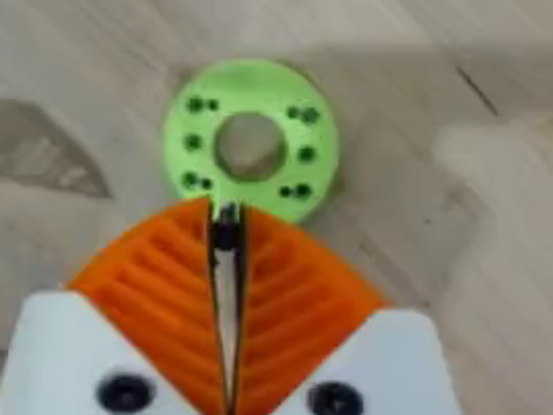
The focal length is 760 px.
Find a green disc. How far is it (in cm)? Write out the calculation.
Pixel: (248, 151)
Opposite edges: (166, 119), (338, 152)
Apparent size = √((338 - 166)² + (152 - 119)²) = 175 px
Real size ≈ 8.9 cm
Depth = focal length · real size / apparent size = 760 · 8.9 / 175 = 38.7 cm
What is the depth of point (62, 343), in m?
0.13
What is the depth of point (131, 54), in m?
0.40
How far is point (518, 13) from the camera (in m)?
0.38
